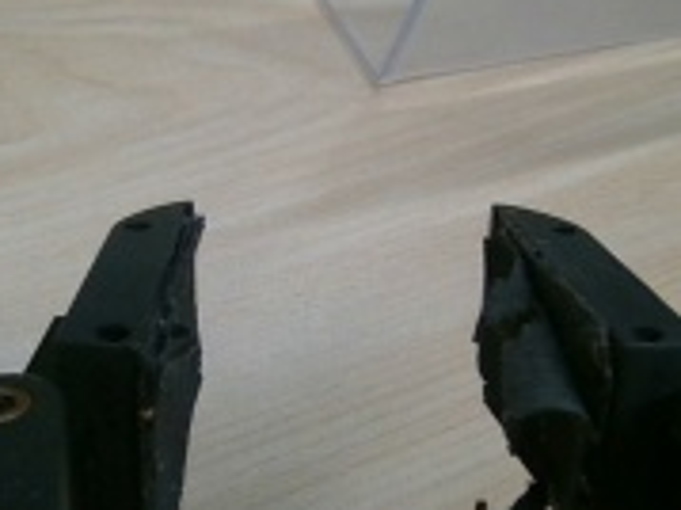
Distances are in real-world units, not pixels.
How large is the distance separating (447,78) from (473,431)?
9.6 cm

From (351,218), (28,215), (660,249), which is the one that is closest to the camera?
(28,215)

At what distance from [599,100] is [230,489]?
5.85 inches

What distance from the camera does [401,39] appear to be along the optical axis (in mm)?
191

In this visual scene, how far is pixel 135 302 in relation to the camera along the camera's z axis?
79 mm

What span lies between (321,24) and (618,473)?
15.7 cm

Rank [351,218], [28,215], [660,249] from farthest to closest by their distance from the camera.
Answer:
[660,249]
[351,218]
[28,215]

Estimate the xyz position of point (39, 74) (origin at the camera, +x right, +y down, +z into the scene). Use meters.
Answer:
(-0.065, -0.039, 0.173)

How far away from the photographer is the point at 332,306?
16.4 cm

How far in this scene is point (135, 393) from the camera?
2.84 inches

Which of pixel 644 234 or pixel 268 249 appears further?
pixel 644 234

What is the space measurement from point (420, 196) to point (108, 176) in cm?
6.9

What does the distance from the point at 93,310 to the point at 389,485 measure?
3.31 inches

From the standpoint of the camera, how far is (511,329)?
0.090m

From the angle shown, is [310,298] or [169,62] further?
[169,62]

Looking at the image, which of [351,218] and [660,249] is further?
[660,249]

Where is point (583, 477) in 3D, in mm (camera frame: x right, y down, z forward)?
(22, 21, 79)

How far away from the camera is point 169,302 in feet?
0.274

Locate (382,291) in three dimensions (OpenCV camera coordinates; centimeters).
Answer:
(0.8, 0.7, 16.9)

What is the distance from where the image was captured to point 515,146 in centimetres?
20.6

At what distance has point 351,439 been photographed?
0.489 ft

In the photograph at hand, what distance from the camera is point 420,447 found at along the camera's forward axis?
15.3cm

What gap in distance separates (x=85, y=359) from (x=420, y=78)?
0.154m
